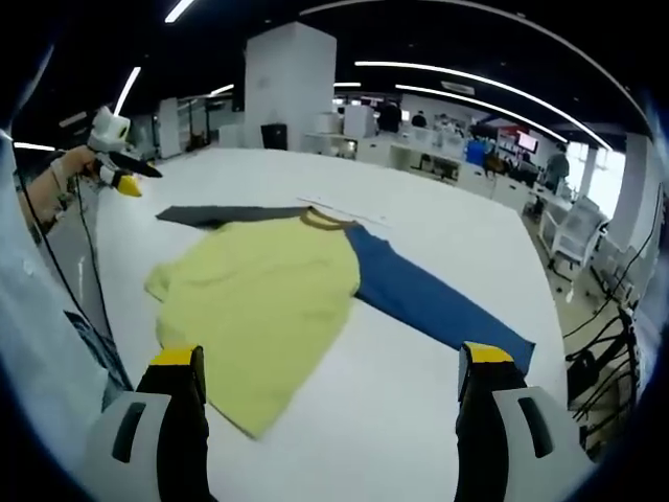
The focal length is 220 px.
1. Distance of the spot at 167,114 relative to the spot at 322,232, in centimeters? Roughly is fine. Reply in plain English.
The spot at 167,114 lies at a distance from the spot at 322,232 of about 707 cm.
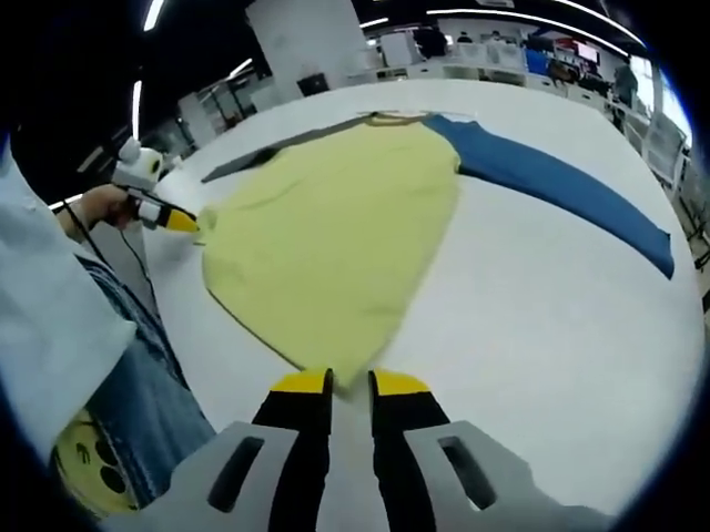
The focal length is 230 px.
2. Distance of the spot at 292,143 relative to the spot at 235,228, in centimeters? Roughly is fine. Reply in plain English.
The spot at 292,143 lies at a distance from the spot at 235,228 of about 29 cm.
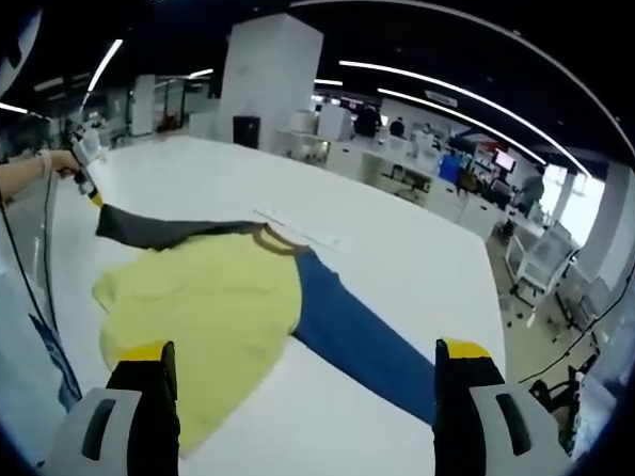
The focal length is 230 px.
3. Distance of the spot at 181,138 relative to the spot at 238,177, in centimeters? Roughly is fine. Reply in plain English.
The spot at 181,138 lies at a distance from the spot at 238,177 of about 127 cm.
